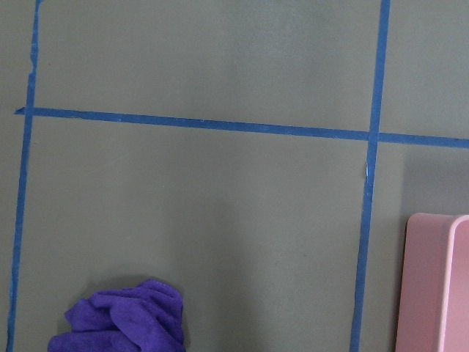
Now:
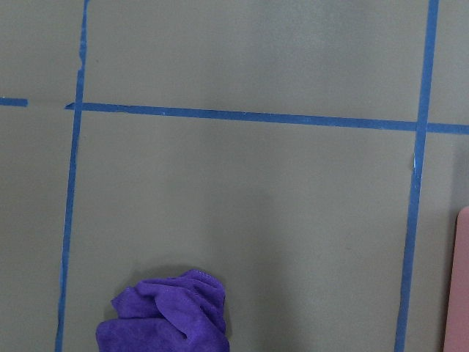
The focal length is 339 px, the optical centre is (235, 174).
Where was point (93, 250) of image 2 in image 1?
[45, 261]
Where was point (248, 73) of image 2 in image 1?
[206, 81]
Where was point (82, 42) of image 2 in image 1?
[33, 45]
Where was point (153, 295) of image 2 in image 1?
[108, 307]
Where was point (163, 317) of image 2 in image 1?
[118, 330]
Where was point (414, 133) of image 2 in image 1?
[366, 142]
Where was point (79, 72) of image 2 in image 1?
[30, 75]
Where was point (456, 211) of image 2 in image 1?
[406, 218]
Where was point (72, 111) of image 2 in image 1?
[23, 116]
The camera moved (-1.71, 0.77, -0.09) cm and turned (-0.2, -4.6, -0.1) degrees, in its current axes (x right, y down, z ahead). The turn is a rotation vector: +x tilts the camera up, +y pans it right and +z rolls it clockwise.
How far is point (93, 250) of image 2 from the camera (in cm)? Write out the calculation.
Match in image 1: (45, 261)
Lens distortion: small
Without the rotation = (45, 261) rotated by (0.2, 4.6, 0.1) degrees = (79, 256)
Disparity in x = 79 − 93 = -14 px
Pixels from centre = 79 − 235 = -156 px
Depth = (focal length × move right − pixels from centre × move ahead) / disparity = (339 × (-1.71) − (-156) × (-0.09)) / (-14) = (-579.69 − 14.04) / (-14) = -593.73 / (-14) = 42.4 cm
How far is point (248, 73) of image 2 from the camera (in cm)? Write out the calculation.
Match in image 1: (206, 81)
Lens distortion: small
Without the rotation = (206, 81) rotated by (0.2, 4.6, 0.1) degrees = (233, 80)
Disparity in x = 233 − 248 = -15 px
Pixels from centre = 233 − 235 = -2 px
Depth = (focal length × move right − pixels from centre × move ahead) / disparity = (339 × (-1.71) − (-2) × (-0.09)) / (-15) = (-579.69 − 0.18) / (-15) = -579.87 / (-15) = 38.7 cm
